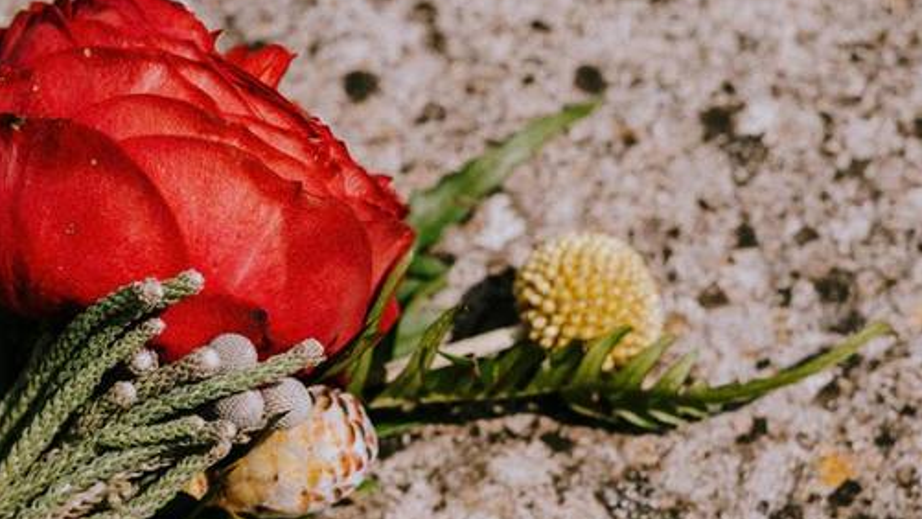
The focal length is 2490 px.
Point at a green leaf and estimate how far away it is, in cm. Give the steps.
Location: (586, 385)
Endpoints: (372, 403), (891, 334)
Apparent span = √((891 - 372)² + (403 - 334)²) = 524 px
True span ≈ 6.1 cm
Depth = focal length · true span / apparent span = 2490 · 6.1 / 524 = 29.0 cm
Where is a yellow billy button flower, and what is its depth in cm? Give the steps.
Location: (589, 295)
Endpoints: (516, 275), (661, 315)
Apparent span = √((661 - 516)² + (315 - 275)²) = 150 px
True span ≈ 1.7 cm
Depth = focal length · true span / apparent span = 2490 · 1.7 / 150 = 28.2 cm
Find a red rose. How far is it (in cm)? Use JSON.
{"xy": [151, 173], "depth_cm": 25.1}
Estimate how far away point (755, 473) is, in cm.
29.6
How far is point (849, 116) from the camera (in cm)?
31.7
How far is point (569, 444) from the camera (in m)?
0.298
